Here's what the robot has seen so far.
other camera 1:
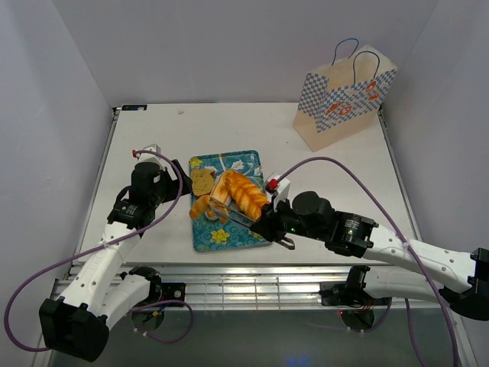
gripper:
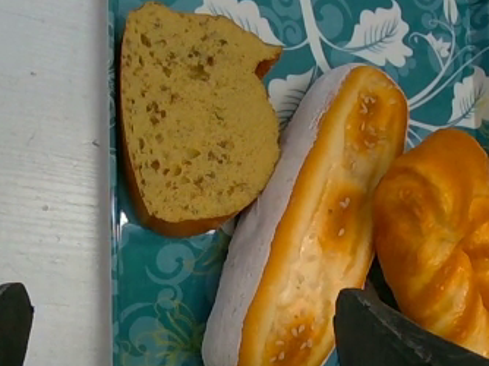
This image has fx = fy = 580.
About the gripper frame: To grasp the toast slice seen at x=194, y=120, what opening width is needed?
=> 0.086 m
